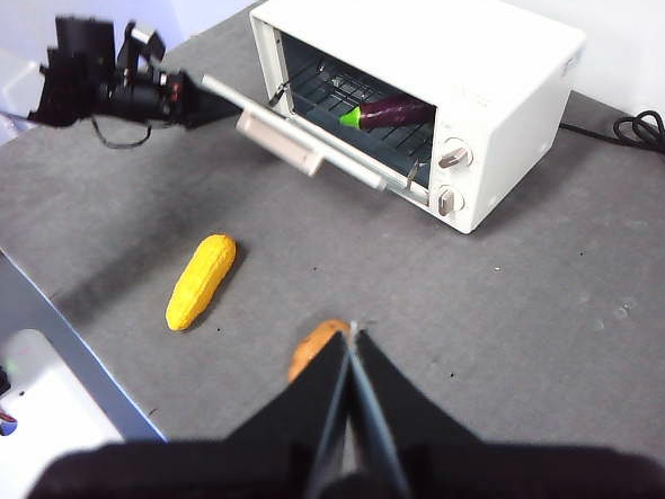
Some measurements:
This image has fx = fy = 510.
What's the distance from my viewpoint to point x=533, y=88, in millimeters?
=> ~529 millimeters.
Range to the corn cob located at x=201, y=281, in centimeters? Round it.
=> ~61 centimeters.
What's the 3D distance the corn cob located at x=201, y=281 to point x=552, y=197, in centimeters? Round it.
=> ~48 centimeters.
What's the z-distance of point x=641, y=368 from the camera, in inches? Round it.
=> ~21 inches.
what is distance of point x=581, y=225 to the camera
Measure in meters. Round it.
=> ~0.66 meters.
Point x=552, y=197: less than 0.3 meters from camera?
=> No.
